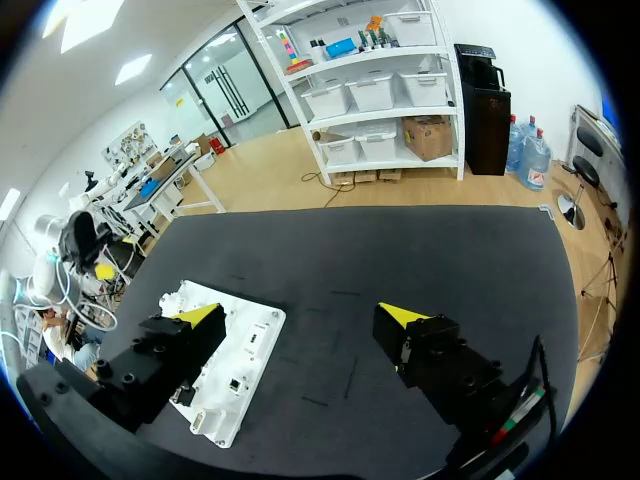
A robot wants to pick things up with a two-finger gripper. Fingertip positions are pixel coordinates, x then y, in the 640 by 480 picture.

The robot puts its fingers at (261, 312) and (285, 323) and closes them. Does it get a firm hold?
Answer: No

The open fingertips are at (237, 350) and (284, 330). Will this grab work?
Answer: Yes

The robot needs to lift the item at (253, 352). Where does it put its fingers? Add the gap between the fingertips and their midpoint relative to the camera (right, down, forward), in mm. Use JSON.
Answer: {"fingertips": [[251, 365], [270, 316]], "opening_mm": 82, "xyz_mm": [-70, 155, 276]}

